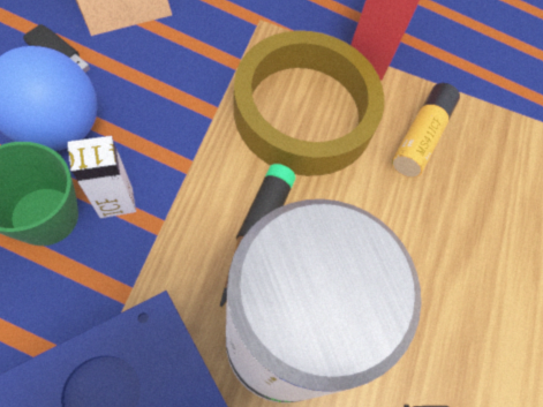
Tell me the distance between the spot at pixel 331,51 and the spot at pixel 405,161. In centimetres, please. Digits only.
9.1
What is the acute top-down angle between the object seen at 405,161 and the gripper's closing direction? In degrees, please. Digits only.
60
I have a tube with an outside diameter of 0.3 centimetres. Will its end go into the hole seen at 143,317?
yes
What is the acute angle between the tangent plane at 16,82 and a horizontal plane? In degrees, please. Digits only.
20
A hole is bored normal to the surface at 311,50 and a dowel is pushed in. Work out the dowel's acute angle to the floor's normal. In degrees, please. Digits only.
89
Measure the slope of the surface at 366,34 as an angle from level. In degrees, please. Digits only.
90
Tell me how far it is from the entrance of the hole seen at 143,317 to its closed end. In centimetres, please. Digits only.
0.3
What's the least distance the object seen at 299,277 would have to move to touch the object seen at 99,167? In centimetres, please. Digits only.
8.4
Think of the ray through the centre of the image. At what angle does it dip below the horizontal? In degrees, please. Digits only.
64
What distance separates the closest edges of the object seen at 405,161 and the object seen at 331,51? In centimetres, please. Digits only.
1.8
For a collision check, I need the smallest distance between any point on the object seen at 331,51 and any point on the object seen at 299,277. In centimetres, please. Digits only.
7.4
